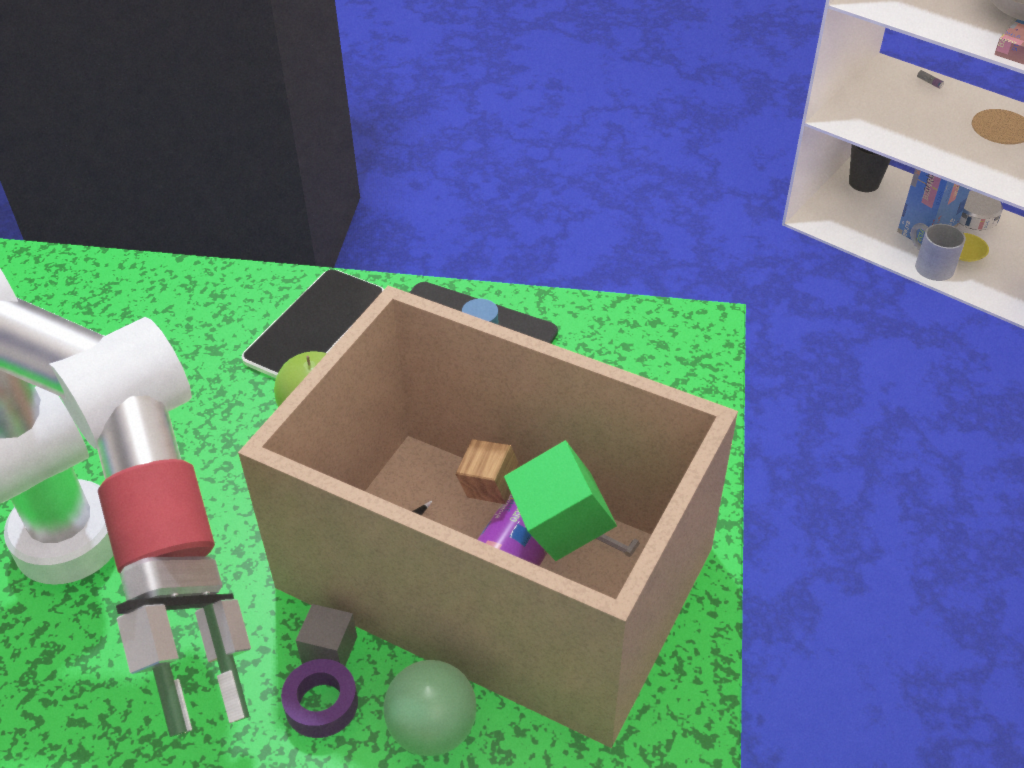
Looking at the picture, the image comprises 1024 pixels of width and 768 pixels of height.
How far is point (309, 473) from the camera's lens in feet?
2.696

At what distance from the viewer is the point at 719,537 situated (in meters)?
0.989

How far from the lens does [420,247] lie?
7.256ft

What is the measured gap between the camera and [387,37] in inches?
107.71

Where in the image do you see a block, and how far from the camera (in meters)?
[487, 471], 0.935 meters

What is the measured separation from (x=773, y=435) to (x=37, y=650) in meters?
1.248

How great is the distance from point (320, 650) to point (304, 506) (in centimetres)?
12.2

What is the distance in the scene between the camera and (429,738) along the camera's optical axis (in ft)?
2.679

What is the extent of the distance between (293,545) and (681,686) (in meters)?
0.313

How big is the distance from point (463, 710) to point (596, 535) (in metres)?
0.168

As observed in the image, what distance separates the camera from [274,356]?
3.711 feet

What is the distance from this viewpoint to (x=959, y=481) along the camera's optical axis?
1813mm

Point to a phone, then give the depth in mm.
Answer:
(312,321), 1164 mm

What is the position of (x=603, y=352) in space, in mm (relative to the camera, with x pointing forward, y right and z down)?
(1142, 89, -31)

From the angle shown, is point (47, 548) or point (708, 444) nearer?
point (708, 444)

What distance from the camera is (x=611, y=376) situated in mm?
884

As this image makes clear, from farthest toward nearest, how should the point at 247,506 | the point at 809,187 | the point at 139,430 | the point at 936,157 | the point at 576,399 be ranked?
the point at 809,187 > the point at 936,157 > the point at 247,506 > the point at 576,399 > the point at 139,430

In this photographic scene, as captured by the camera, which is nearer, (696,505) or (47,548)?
(696,505)

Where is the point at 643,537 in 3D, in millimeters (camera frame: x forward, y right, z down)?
(986, 110, 128)
